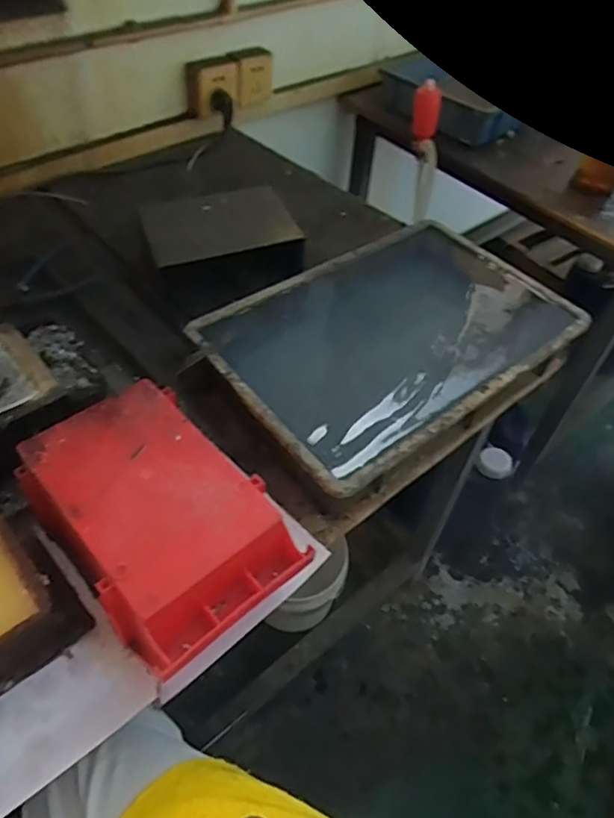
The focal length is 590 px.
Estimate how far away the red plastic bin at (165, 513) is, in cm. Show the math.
Endpoints: (72, 415), (232, 625)
Actual span: about 23.3 cm
Span in pixels = sqrt((232 - 72)^2 + (625 - 415)^2) = 264 px
Depth = focal length * actual span / span in pixels = 590 * 23.3 / 264 = 52.1 cm
